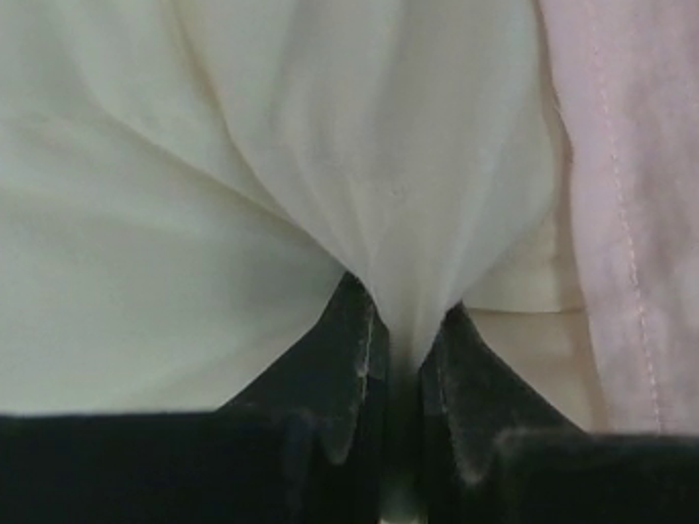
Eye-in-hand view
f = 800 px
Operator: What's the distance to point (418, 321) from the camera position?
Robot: It's about 114 millimeters away.
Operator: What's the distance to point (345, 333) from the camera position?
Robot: It's about 107 millimeters away.
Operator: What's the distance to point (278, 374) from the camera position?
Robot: It's about 94 millimeters away.
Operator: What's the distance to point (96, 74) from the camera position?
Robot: It's about 129 millimeters away.
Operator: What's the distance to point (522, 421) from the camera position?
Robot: It's about 82 millimeters away.
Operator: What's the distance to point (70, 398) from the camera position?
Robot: It's about 159 millimeters away.
